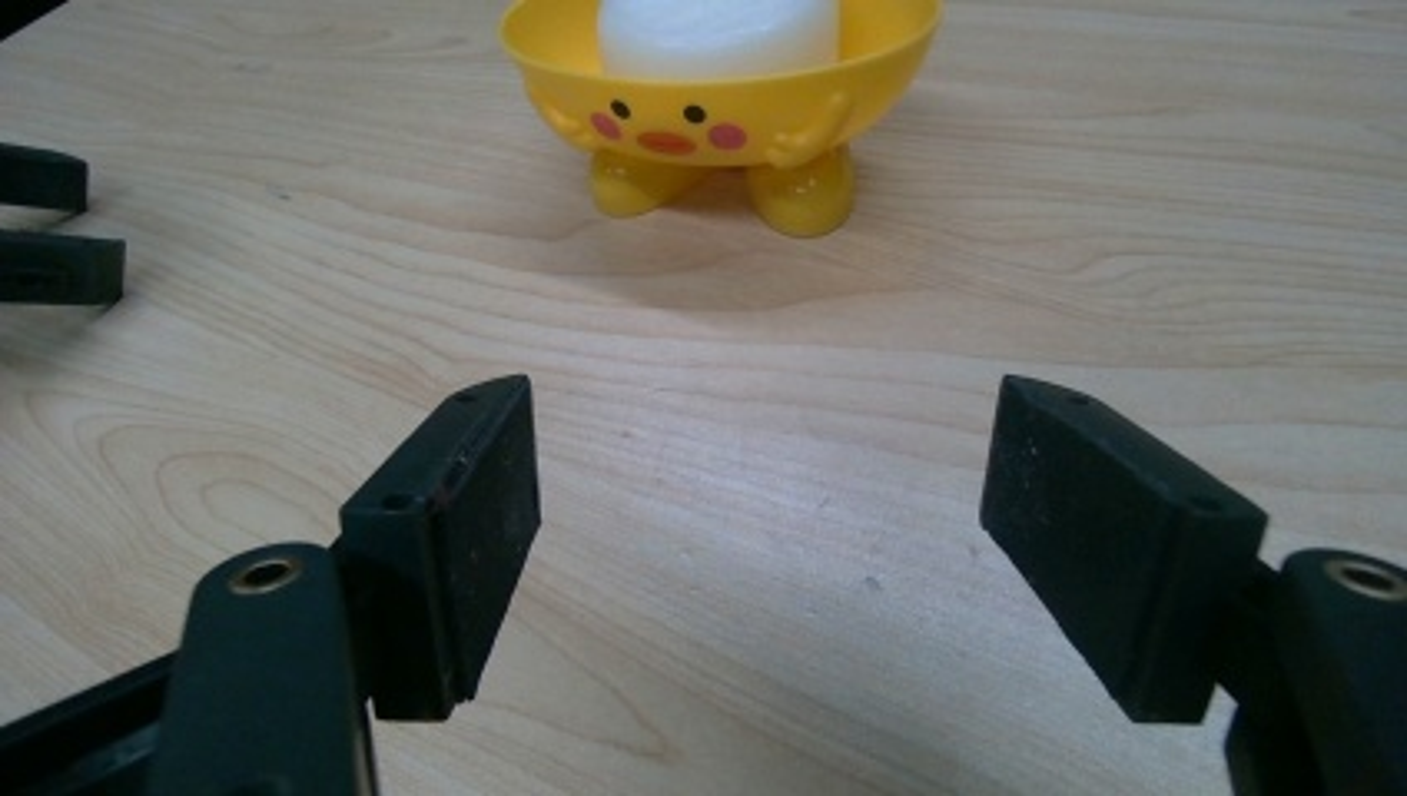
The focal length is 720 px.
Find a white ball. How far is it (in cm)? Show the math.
Position in the image: (671, 41)
Edge pixels: (602, 39), (837, 39)
Apparent span = 837 - 602 = 235 px
Real span ≈ 6.2 cm
Distance = focal length · real span / apparent span = 720 · 6.2 / 235 = 19.0 cm
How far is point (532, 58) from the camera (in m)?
0.214
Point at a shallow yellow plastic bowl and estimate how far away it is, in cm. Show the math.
Position in the image: (768, 121)
Edge pixels: (525, 84), (907, 84)
Apparent span = 907 - 525 = 382 px
Real span ≈ 10.3 cm
Distance = focal length · real span / apparent span = 720 · 10.3 / 382 = 19.4 cm
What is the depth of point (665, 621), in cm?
15.6
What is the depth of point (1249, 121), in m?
0.216
